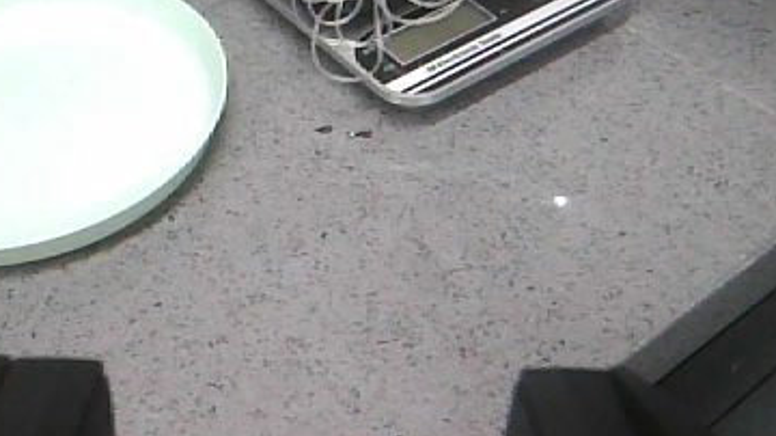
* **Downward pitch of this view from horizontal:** 46 degrees
